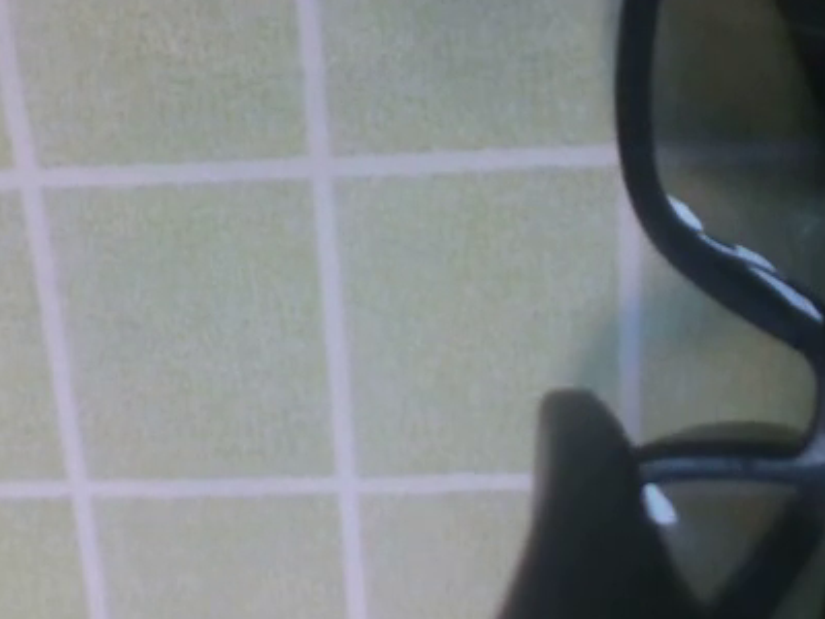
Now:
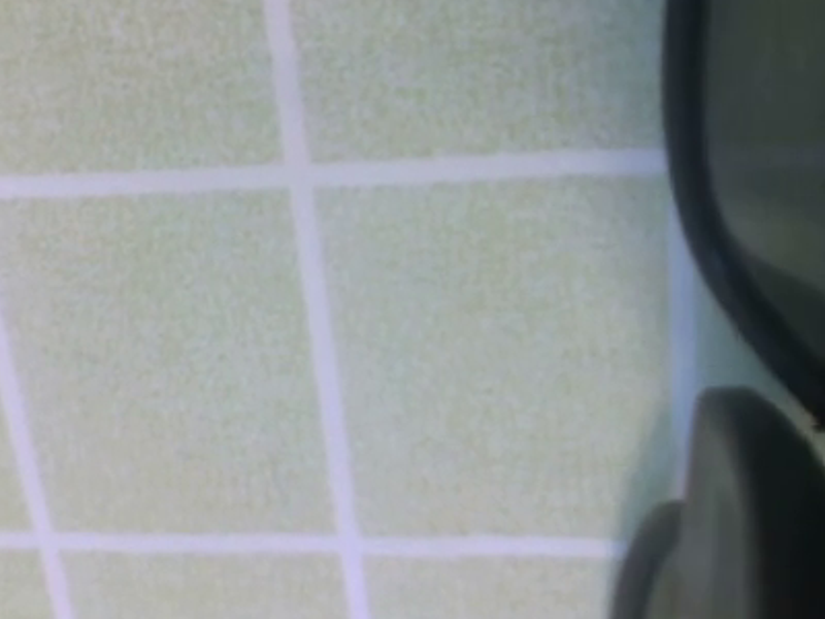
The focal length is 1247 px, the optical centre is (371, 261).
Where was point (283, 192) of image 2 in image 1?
[306, 181]
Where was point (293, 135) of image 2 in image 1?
[318, 134]
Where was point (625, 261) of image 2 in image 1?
[582, 239]
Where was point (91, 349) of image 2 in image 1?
[134, 317]
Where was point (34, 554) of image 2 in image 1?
[67, 501]
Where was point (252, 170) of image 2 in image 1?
[282, 163]
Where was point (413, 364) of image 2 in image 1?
[407, 327]
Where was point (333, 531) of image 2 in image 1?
[333, 473]
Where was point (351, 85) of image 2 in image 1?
[368, 94]
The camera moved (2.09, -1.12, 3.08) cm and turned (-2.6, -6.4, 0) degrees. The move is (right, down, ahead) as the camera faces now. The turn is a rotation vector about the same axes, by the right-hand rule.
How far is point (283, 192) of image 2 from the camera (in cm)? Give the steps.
In image 1: (306, 181)
Lens distortion: small
Corrected for the turn = (306, 181) rotated by (2.6, 6.4, 0) degrees = (445, 124)
Shift in x = 445 - 283 = 162 px
Pixels from centre = 445 - 371 = 74 px
Depth = (focal length * move right - pixels from centre * move ahead) / shift = (1247 * 2.09 - 74 * 3.08) / 162 = (2606.23 - 227.92) / 162 = 2378.31 / 162 = 14.7 cm
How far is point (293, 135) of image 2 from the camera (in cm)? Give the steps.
In image 1: (318, 134)
Lens distortion: small
Corrected for the turn = (318, 134) rotated by (2.6, 6.4, 0) degrees = (458, 76)
Shift in x = 458 - 293 = 165 px
Pixels from centre = 458 - 371 = 87 px
Depth = (focal length * move right - pixels from centre * move ahead) / shift = (1247 * 2.09 - 87 * 3.08) / 165 = (2606.23 - 267.96) / 165 = 2338.27 / 165 = 14.2 cm
